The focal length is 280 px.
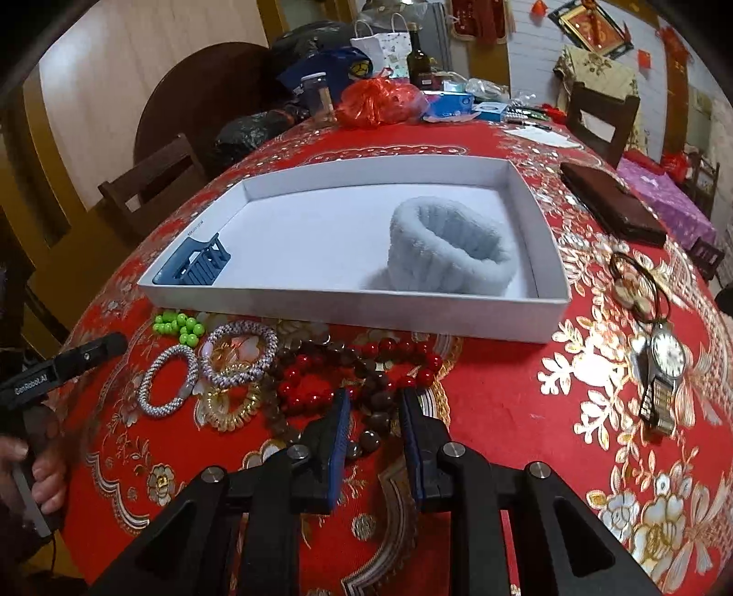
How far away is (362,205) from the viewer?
10.32 inches

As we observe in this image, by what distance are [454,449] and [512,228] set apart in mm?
200

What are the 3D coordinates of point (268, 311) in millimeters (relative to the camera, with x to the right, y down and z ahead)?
(-65, -9, 175)

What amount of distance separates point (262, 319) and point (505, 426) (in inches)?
6.32

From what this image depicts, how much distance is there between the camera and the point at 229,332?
0.174 meters

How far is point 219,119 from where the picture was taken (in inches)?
32.21

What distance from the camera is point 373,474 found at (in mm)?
111

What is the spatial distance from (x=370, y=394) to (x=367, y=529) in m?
0.064

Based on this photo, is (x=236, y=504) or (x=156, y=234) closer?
(x=236, y=504)

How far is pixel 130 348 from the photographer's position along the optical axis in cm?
19.8

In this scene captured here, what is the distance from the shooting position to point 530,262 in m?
0.175

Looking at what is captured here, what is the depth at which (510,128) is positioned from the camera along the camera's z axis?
0.459 m

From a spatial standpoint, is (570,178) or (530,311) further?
(570,178)

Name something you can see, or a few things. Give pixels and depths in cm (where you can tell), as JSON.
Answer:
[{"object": "gold coil", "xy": [232, 405], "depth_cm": 14.4}, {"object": "wristwatch", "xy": [663, 367]}, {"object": "bottle", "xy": [416, 51]}, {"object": "dark bangle", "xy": [636, 283]}, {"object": "brown wallet", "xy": [611, 203]}, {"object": "dark brown bead bracelet", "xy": [370, 442]}]

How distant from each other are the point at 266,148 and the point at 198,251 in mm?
581

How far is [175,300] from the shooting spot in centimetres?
20.1

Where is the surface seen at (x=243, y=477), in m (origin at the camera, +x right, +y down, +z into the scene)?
(-0.034, 0.041, 0.063)

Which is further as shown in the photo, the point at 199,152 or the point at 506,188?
the point at 199,152
